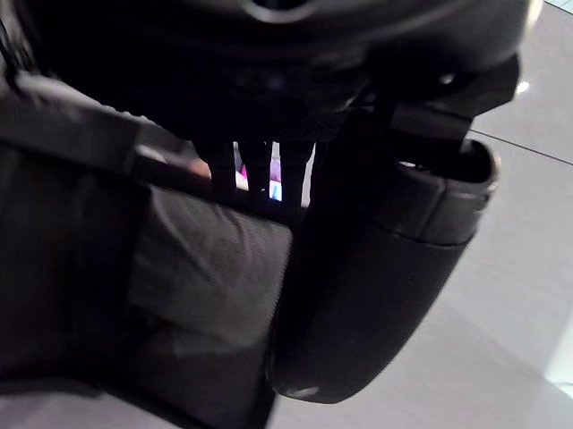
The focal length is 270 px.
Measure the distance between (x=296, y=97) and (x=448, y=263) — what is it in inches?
2.11

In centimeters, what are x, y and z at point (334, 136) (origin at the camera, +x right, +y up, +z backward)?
(1.0, 2.6, -7.7)

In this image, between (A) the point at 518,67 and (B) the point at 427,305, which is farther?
(B) the point at 427,305

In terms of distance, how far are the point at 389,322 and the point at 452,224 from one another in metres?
0.030

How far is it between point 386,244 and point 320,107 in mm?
38

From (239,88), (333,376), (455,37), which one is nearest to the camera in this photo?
(455,37)

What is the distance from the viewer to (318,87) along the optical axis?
0.062m

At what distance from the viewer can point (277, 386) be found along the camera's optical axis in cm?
9.4

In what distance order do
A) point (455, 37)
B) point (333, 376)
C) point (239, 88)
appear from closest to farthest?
point (455, 37)
point (239, 88)
point (333, 376)

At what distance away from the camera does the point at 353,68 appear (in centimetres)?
5.4

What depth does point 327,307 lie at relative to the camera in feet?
0.245

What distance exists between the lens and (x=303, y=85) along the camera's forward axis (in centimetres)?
6.1

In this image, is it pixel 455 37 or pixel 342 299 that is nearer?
pixel 455 37

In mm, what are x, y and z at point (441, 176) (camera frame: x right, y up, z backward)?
(29, 10, -55)

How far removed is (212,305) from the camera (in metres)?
0.447

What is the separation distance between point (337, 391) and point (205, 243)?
38.9cm

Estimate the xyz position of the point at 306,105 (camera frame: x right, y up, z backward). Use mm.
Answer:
(2, 30, -67)

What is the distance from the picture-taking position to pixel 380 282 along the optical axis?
6.6 cm

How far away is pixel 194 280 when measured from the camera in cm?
44.3

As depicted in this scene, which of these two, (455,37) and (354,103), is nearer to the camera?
(455,37)

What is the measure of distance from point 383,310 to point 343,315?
11 mm

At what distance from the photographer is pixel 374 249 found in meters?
0.064
